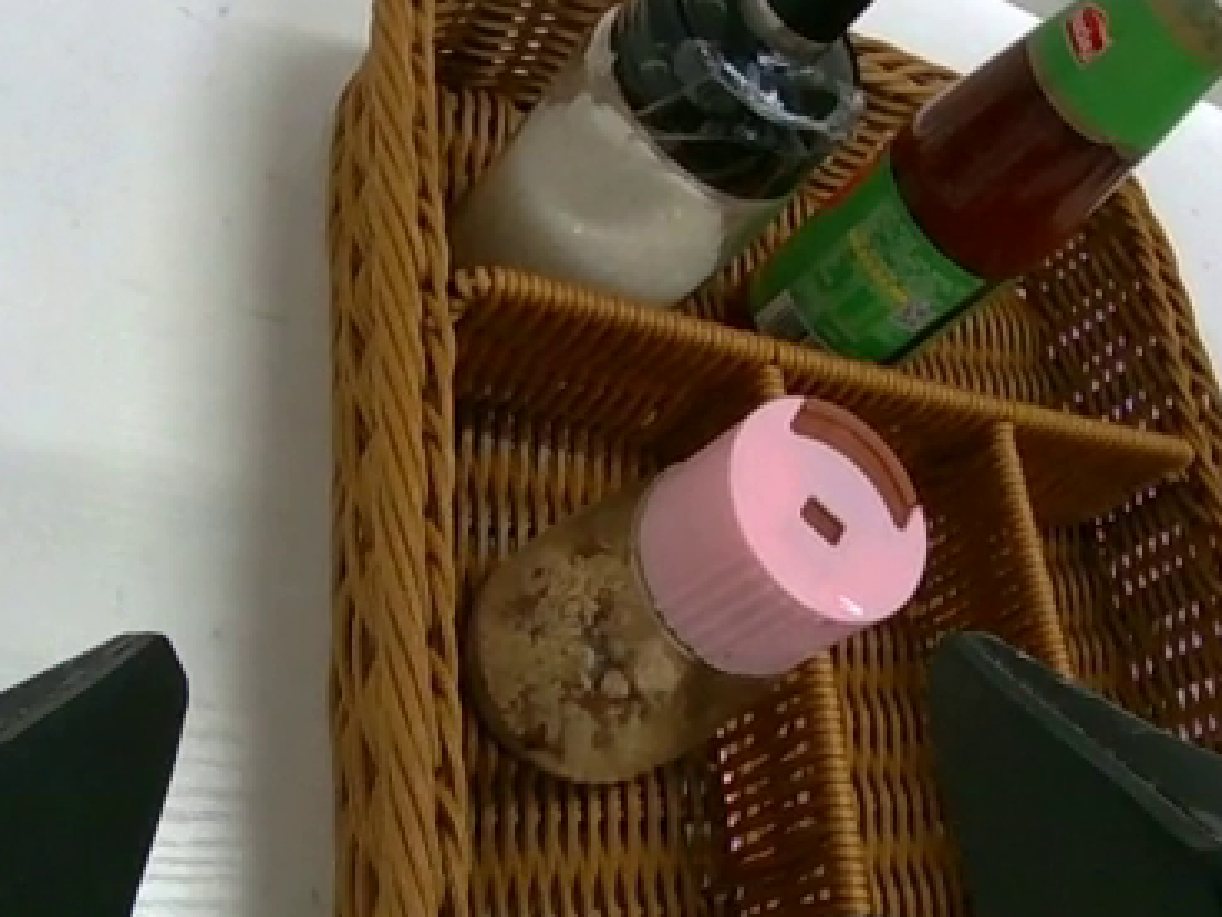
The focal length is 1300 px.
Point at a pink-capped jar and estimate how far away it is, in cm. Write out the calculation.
Pixel: (649, 616)
Edges: (633, 490), (755, 700)
Span in pixels = √((755 - 633)² + (700 - 490)²) = 243 px
Actual span ≈ 5.0 cm
Depth = focal length × actual span / span in pixels = 1300 × 5.0 / 243 = 26.7 cm
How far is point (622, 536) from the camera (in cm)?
26.6
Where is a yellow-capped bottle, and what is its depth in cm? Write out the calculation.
Pixel: (1001, 167)
Edges: (1000, 54), (1118, 180)
Span in pixels = √((1118 - 1000)² + (180 - 54)²) = 173 px
Actual span ≈ 4.3 cm
Depth = focal length × actual span / span in pixels = 1300 × 4.3 / 173 = 32.3 cm
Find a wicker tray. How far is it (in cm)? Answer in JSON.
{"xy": [499, 393], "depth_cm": 34.0}
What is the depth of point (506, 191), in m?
0.33
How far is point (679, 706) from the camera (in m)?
0.28
